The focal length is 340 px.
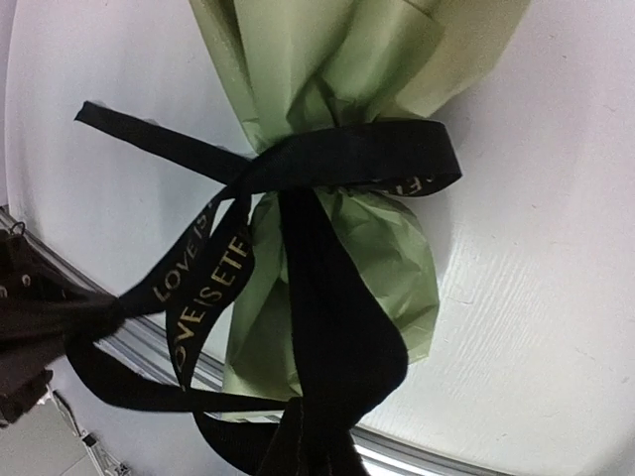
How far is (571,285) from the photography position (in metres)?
0.169

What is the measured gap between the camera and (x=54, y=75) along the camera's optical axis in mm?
317

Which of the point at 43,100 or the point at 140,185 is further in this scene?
the point at 43,100

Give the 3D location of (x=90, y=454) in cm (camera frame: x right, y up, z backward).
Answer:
(-54.4, -53.6, -60.8)

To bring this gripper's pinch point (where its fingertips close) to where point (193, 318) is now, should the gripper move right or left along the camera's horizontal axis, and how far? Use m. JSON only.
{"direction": "left", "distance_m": 0.060}

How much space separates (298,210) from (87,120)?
294mm

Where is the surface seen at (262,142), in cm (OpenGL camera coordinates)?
(-2.4, 4.9, -16.8)

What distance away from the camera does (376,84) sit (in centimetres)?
14.7

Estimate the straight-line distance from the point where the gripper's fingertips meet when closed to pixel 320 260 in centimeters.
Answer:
7.5

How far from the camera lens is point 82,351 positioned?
125mm

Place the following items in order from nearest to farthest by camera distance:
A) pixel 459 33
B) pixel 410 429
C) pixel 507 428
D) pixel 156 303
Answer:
1. pixel 459 33
2. pixel 156 303
3. pixel 507 428
4. pixel 410 429

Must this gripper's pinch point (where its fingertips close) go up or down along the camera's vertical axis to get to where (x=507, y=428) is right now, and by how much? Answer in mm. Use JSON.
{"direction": "down", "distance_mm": 100}

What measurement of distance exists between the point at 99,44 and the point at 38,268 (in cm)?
25.6

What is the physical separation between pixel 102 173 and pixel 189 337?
0.252 m

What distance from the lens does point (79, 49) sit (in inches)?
11.18

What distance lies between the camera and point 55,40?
0.302 m

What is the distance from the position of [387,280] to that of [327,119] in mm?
85

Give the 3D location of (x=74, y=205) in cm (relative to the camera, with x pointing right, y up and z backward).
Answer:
(-29.3, 4.1, -35.5)

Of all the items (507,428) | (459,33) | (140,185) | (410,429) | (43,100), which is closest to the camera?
(459,33)

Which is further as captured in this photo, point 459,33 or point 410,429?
point 410,429

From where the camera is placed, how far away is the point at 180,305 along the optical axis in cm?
15.8

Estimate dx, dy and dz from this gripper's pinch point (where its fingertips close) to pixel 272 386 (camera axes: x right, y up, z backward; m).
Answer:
(-0.025, -0.037, -0.097)

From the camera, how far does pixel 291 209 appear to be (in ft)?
0.550

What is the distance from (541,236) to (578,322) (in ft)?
0.226

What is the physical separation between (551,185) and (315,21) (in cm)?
15.4

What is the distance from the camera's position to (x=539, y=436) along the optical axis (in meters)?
0.202

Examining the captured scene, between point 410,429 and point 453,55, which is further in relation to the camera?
point 410,429
